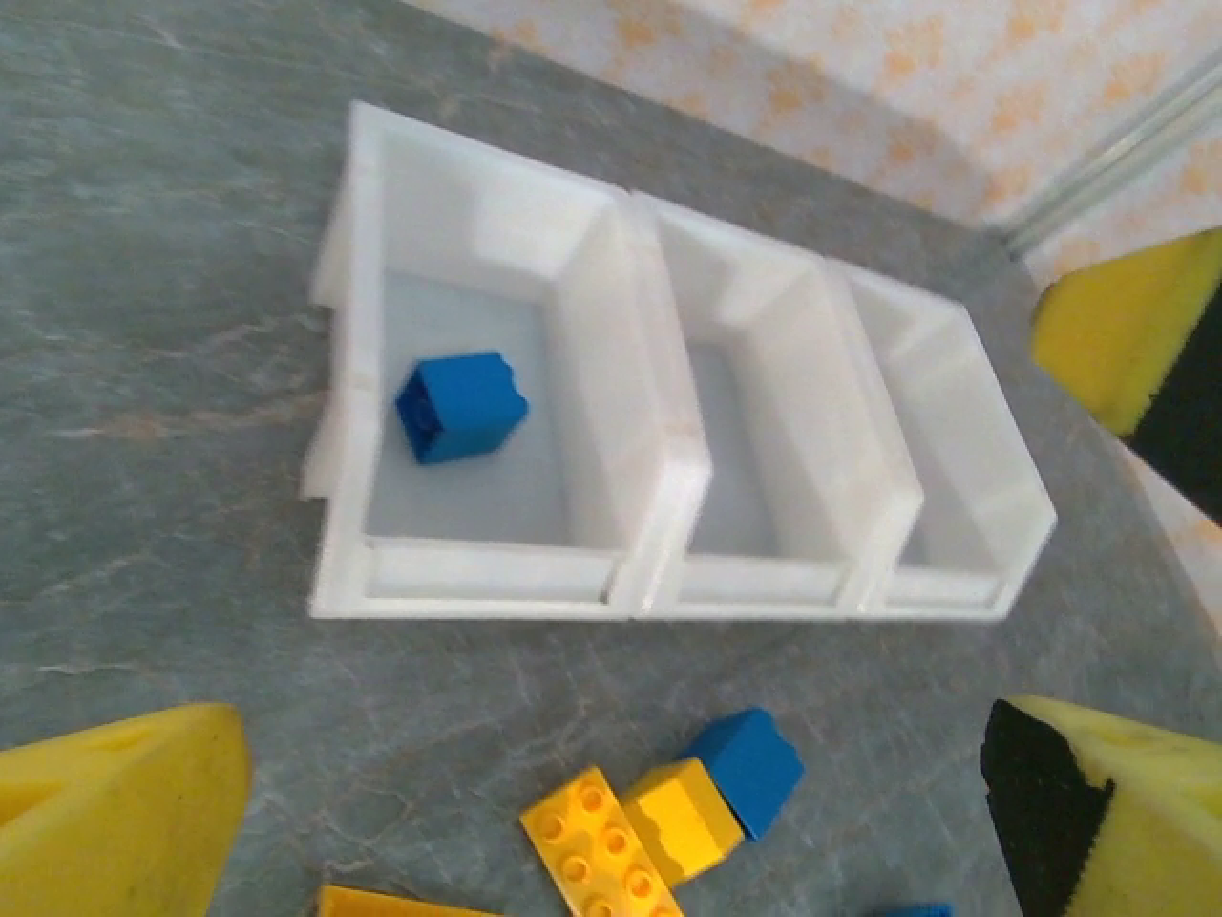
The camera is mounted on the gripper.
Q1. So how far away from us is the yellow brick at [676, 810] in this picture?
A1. approx. 26.5 centimetres

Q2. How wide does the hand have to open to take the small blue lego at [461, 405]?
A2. approx. 5.0 centimetres

